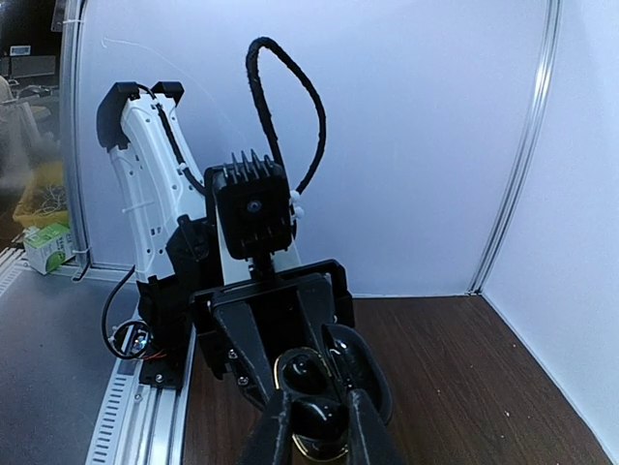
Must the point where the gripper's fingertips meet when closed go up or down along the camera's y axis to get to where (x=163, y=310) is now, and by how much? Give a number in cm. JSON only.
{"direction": "down", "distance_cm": 5.5}

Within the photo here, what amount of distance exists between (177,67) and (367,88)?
0.356 metres

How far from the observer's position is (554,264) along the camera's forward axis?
23.56 inches

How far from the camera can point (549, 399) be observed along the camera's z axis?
0.472m

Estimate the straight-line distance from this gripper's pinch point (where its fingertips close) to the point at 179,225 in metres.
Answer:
0.255

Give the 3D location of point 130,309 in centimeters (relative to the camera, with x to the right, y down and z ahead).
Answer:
(-35.5, 15.2, 55.3)

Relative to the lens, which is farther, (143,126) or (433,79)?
(433,79)

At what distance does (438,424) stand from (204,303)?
1.457 feet

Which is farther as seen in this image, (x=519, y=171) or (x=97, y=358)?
(x=519, y=171)

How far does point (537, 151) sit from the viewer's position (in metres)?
0.664

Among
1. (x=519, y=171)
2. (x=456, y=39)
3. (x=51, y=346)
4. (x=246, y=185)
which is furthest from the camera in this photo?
(x=519, y=171)

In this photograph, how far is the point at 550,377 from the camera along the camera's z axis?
52.8 cm

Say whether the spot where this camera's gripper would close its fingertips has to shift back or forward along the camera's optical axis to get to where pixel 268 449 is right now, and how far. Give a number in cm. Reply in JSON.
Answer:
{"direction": "back", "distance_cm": 3.1}

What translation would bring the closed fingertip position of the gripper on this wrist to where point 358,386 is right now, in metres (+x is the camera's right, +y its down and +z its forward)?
(0.015, 0.003, 0.019)

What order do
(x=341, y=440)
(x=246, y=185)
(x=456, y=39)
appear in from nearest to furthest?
1. (x=341, y=440)
2. (x=246, y=185)
3. (x=456, y=39)

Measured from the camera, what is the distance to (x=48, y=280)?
1.818 ft

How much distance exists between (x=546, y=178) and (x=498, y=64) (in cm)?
28.8

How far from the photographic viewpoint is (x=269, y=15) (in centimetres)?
49.1

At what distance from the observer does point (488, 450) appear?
1.248 feet

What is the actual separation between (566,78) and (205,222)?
81.0 cm

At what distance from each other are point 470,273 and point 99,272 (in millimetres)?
944

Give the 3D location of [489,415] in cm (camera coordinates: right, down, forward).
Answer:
(30.3, 31.8, 44.8)

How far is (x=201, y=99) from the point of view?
1.773 feet

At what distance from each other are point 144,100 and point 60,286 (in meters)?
0.493

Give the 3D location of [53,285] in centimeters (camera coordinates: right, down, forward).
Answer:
(-56.3, 11.8, 54.6)

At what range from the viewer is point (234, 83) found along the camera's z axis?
0.539m

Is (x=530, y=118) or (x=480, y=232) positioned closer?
(x=530, y=118)
